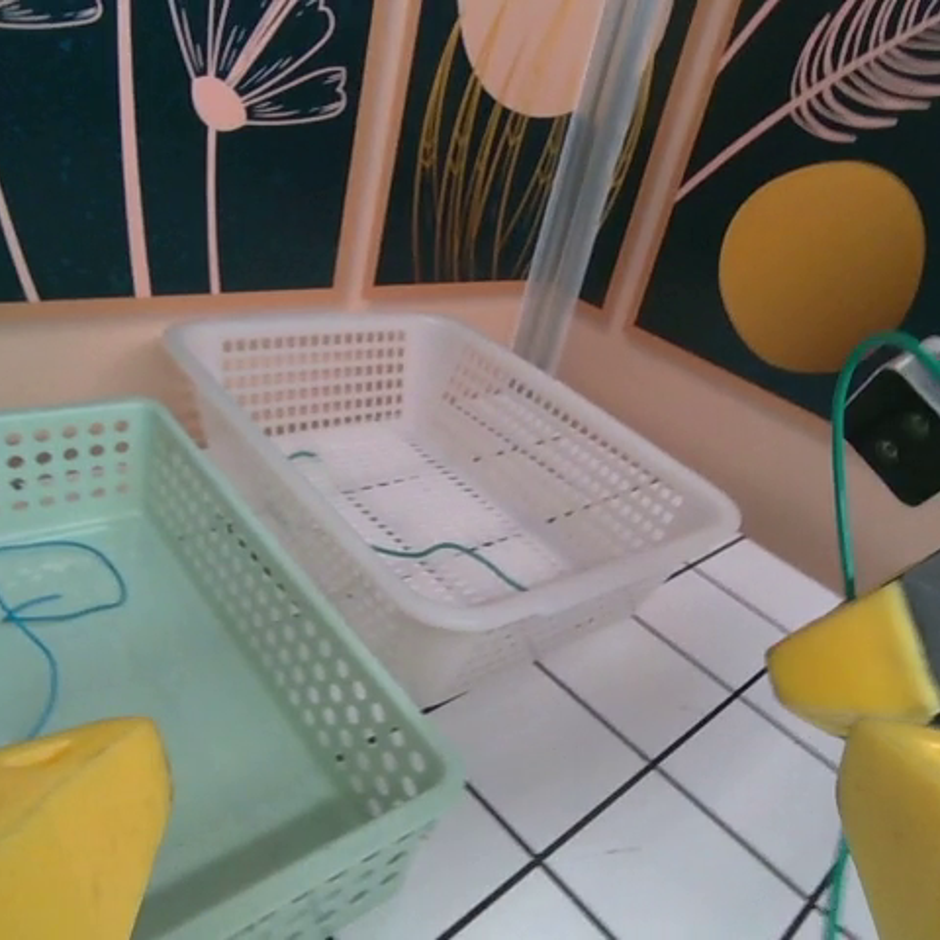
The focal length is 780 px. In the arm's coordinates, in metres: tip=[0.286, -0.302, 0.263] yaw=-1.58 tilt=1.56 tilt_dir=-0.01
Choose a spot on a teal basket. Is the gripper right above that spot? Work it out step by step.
Teal basket: at (312, 778)
Where the gripper would land: below the picture
Gap right in the picture ≈ -0.034 m
Gap up in the picture ≈ 0.197 m
Picture right, in the arm's axes = (cos(yaw), sin(yaw)) = (cos(-1.58), sin(-1.58)) = (-0.009, -1.000)
Picture up, in the arm's axes = (-sin(yaw), cos(yaw)) = (1.000, -0.009)
Move = gap right · picture right + gap up · picture up = -0.034 · (-0.009, -1.000) + 0.197 · (1.000, -0.009) = (0.197, 0.032) m
Goal = tip + move = (0.286, -0.302) + (0.197, 0.032) = (0.483, -0.270) m
Distance to move = √(0.197² + 0.032²) = 0.200 m
Lined up (within 0.02 m)? 0.200 ≥ 0.02, so no
